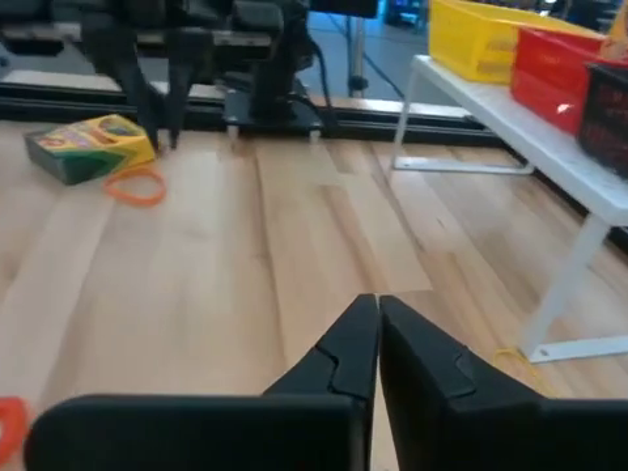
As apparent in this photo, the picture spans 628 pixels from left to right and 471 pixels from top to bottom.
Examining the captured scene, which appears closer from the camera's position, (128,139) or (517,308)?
(517,308)

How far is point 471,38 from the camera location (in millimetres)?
390

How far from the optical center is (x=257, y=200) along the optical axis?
438 millimetres

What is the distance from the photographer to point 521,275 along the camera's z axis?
0.388m

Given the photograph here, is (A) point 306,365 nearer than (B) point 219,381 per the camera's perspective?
Yes

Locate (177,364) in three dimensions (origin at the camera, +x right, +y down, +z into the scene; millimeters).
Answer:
(-85, 81, 272)

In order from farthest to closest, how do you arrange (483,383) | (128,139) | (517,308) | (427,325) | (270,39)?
(128,139)
(517,308)
(270,39)
(427,325)
(483,383)

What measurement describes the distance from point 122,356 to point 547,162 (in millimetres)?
302

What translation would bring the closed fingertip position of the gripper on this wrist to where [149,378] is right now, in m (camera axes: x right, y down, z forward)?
(-0.117, 0.067, 0.154)

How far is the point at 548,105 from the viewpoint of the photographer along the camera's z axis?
0.327m

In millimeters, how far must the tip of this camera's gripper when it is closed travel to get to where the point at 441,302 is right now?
256

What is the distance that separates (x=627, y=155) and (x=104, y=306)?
35.6 cm

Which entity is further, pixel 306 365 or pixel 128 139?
pixel 128 139

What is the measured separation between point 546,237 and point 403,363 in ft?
1.458

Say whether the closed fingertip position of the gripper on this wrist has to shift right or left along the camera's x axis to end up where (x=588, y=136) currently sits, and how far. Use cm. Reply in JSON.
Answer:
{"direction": "right", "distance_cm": 16.9}

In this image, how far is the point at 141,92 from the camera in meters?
0.295

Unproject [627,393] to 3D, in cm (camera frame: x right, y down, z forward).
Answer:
(22.7, 11.4, 28.8)

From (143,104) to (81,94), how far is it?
1.067ft

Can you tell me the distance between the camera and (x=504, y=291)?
365 millimetres

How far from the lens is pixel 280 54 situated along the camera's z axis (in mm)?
522

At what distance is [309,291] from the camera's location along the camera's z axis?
0.340 metres

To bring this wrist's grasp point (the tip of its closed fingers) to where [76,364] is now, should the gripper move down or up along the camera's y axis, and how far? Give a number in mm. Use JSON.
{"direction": "down", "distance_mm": 59}

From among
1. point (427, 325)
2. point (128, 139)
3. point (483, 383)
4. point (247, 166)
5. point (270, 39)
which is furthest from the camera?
point (247, 166)

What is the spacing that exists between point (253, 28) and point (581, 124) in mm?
241

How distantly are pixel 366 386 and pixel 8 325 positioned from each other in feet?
0.988

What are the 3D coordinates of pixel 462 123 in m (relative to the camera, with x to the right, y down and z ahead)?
(0.239, -0.180, 0.665)

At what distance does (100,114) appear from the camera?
53.5cm
